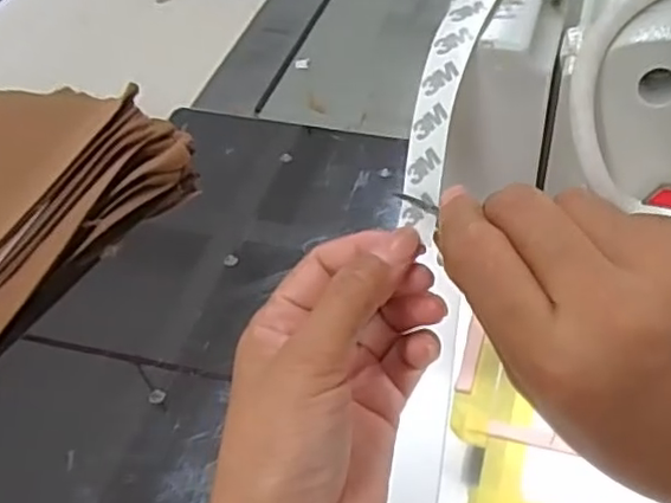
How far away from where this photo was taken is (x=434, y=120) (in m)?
0.252

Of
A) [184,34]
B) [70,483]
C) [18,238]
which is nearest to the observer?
[70,483]

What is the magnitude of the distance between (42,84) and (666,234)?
0.681m

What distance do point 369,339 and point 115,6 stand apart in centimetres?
67.2

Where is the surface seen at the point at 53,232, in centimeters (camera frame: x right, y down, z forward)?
(-20.6, -1.2, 54.2)

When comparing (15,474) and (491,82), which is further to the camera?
(15,474)

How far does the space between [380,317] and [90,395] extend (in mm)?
244

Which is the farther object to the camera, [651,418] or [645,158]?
[645,158]

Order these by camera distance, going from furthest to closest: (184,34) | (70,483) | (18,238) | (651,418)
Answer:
1. (184,34)
2. (18,238)
3. (70,483)
4. (651,418)

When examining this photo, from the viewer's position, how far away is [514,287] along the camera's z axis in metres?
0.198

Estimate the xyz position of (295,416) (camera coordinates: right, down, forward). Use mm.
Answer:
(-12, 53, 225)

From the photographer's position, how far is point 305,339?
23.5 centimetres

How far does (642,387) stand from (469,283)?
0.184 ft

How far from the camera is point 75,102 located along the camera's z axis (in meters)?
0.720

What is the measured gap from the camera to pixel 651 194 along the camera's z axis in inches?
10.55

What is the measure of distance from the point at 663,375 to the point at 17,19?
2.730 feet

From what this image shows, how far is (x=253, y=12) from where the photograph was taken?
0.796 meters

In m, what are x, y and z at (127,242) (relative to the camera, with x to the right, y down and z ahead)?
(-0.165, -0.006, 0.584)

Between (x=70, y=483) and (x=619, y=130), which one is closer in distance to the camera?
(x=619, y=130)

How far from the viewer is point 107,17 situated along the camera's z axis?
818mm

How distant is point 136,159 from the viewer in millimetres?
584

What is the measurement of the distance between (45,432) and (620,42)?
0.390 m

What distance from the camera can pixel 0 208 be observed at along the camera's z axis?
0.618 m
